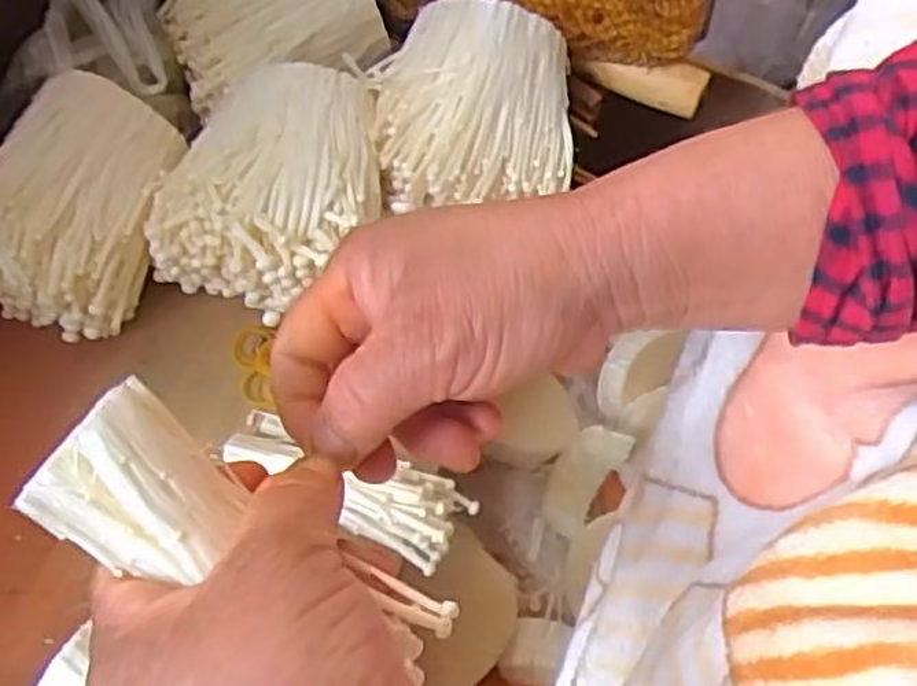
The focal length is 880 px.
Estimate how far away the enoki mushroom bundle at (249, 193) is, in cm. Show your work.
Opposite edges: (344, 71), (189, 293)
Actual span ≈ 14.5 cm
Apparent span = √((344 − 189)² + (293 − 71)²) = 271 px
Depth = focal length × actual span / apparent span = 880 × 14.5 / 271 = 47.1 cm
